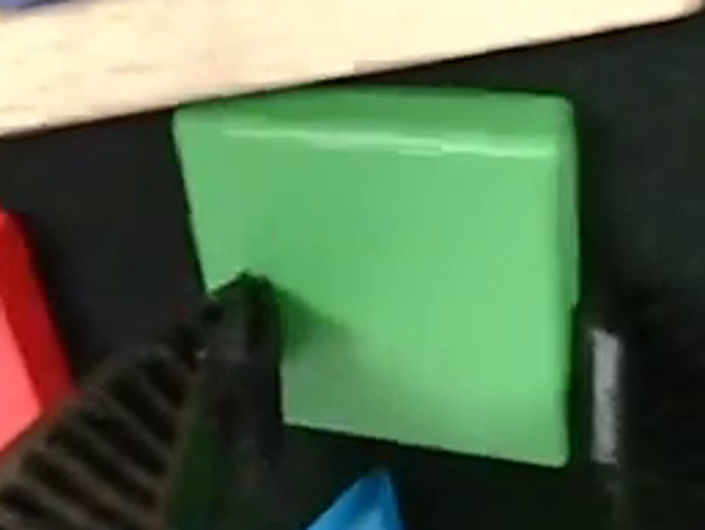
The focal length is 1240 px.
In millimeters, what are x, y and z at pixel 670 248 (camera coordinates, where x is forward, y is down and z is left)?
(116, -2, -30)

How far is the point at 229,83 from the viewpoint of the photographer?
112 millimetres

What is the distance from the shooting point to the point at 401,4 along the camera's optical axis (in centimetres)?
10.4

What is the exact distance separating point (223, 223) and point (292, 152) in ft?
0.040

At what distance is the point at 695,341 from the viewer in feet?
0.380

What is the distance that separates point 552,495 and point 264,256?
45 millimetres

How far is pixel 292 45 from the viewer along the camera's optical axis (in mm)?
109

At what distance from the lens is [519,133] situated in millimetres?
112

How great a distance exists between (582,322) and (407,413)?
22 millimetres

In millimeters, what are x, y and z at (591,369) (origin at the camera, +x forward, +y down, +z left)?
(122, 10, -23)

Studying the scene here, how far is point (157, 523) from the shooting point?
3.85 inches

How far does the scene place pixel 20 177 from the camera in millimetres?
130

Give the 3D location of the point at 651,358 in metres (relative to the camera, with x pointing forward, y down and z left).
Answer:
(0.115, 0.009, -0.027)

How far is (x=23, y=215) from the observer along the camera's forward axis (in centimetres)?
13.3

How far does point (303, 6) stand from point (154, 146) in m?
0.027

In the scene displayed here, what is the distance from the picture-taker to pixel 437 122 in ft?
0.375

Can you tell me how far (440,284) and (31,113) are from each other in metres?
0.042
